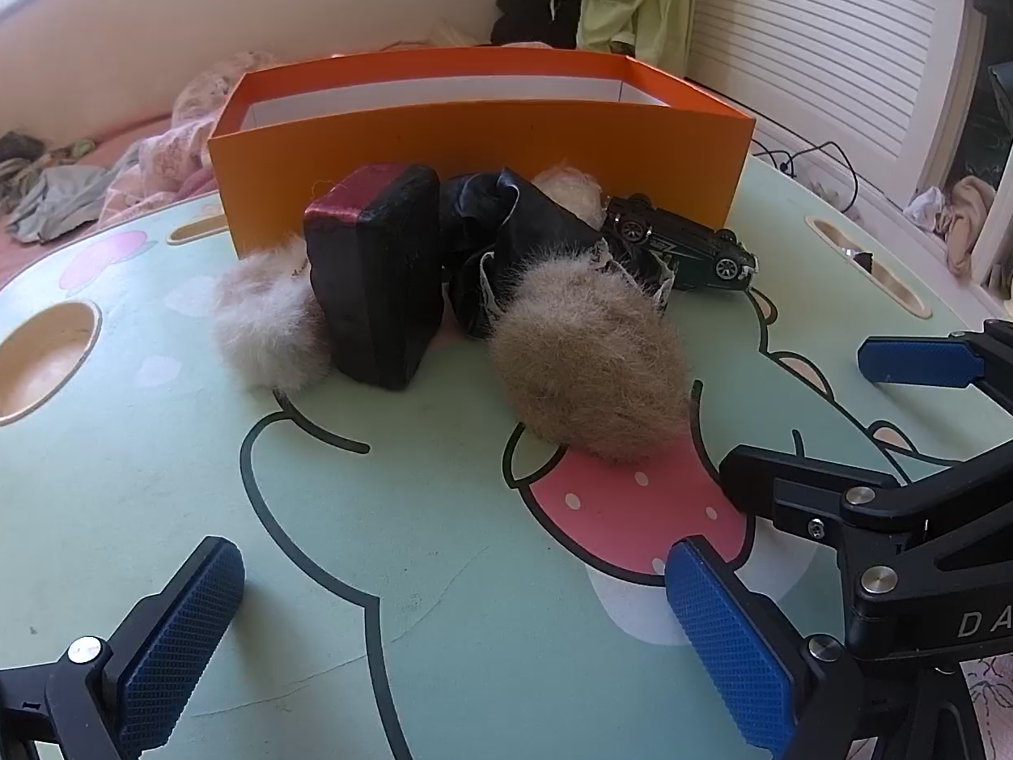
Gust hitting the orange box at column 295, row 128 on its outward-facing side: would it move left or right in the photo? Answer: right
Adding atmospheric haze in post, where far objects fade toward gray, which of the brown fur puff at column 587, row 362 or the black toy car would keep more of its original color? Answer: the brown fur puff
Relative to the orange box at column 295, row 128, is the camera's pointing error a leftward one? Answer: no
